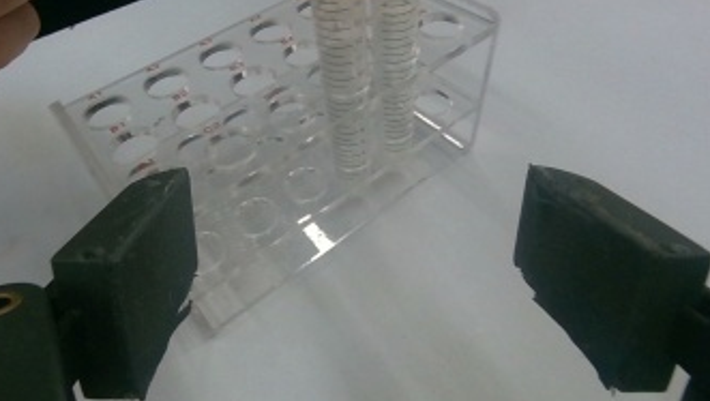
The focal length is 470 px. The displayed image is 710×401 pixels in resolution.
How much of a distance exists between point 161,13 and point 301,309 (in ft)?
0.864

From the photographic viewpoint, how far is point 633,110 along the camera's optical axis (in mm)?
250

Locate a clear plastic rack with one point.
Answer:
(191, 106)

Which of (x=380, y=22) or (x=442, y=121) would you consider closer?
(x=380, y=22)

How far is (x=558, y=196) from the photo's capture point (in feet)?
0.298

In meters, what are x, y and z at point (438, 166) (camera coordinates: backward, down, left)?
(-0.231, -0.017, -0.040)

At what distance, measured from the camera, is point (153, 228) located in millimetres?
78

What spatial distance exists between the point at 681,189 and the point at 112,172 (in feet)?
0.766

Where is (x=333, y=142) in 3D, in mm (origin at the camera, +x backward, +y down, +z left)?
(-175, -22, 8)

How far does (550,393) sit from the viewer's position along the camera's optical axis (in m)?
0.164

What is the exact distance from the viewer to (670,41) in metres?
0.285

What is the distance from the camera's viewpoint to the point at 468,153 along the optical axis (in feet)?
0.773

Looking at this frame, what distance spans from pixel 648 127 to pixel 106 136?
248 millimetres

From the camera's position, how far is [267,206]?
0.172 m

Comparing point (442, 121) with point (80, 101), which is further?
point (442, 121)

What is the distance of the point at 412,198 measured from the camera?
0.719ft

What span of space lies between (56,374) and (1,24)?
0.146m

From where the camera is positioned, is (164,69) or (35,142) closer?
(164,69)
